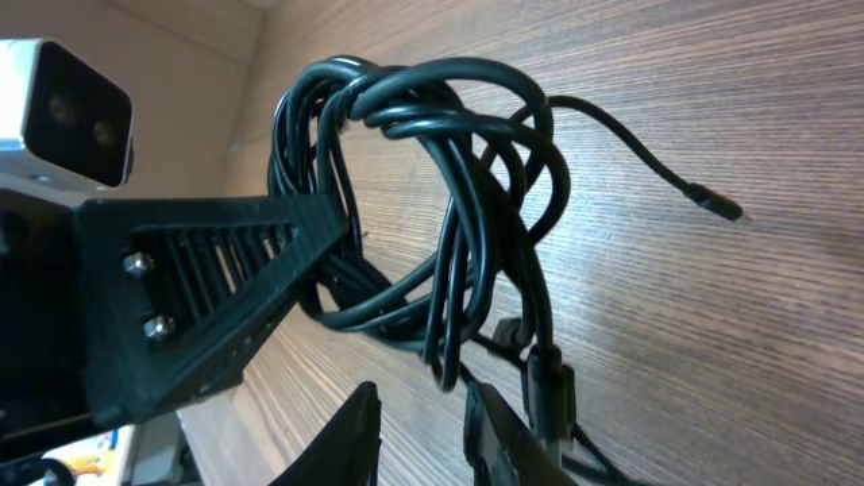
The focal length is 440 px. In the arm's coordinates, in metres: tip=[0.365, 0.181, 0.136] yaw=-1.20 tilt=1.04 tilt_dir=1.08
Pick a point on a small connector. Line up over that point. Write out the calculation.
Small connector: at (704, 196)
Going straight down, the gripper lands at: (549, 395)
Gap right in the image: about 0.024 m
Gap up in the image: about 0.081 m
Image right, in the arm's axes = (cos(yaw), sin(yaw)) = (cos(-1.20), sin(-1.20)) = (0.362, -0.932)
Image up, in the arm's axes = (-sin(yaw), cos(yaw)) = (0.932, 0.362)
Move = gap right * image right + gap up * image up = 0.024 * (0.362, -0.932) + 0.081 * (0.932, 0.362) = (0.084, 0.007) m
Target = tip + move = (0.365, 0.181) + (0.084, 0.007) = (0.449, 0.188) m
Distance to move = sqrt(0.084^2 + 0.007^2) = 0.084 m
Lined up to begin with (within 0.02 m)? 0.084 >= 0.02, so no
